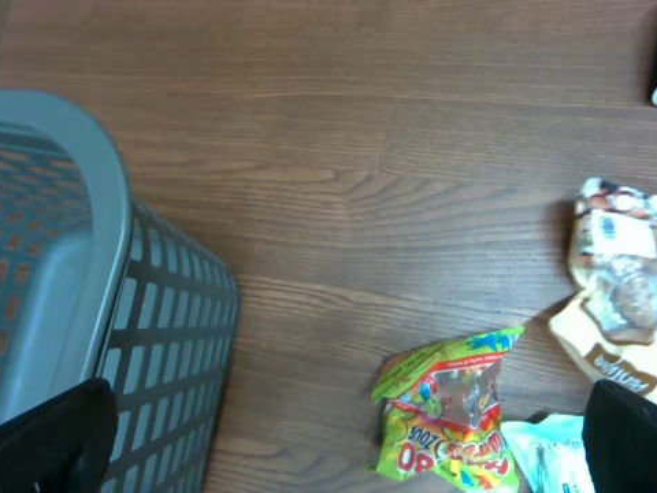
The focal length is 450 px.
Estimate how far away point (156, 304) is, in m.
0.263
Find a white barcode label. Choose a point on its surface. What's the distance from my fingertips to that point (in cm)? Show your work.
Where the fingertips would meet: at (339, 405), depth ~ 9.5 cm
White barcode label: at (623, 234), depth ~ 39.1 cm
Ahead = object depth - fingertip depth = 39.1 - 9.5 = 29.6 cm
Right of the fingertips ~ 24.9 cm
Down from the fingertips ~ -4.5 cm
Straight-line distance = sqrt(ahead**2 + right**2 + down**2) = sqrt(29.6**2 + 24.9**2 + (-4.5)**2) = 38.9 cm
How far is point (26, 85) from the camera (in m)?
0.566
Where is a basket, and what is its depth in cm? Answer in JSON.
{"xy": [63, 292], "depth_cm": 47.2}
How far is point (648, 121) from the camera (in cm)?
43.9
